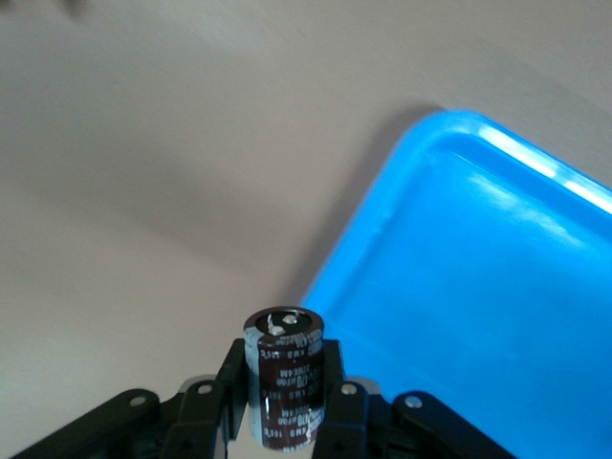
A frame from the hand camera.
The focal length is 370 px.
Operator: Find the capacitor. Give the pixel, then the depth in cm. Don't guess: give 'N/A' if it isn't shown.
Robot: <284, 376>, 13.2 cm
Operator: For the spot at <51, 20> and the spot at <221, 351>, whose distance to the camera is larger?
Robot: I think the spot at <221, 351>.
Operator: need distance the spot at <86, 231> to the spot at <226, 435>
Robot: The distance is about 23.5 cm.
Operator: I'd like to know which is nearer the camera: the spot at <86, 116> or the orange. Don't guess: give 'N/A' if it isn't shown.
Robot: N/A
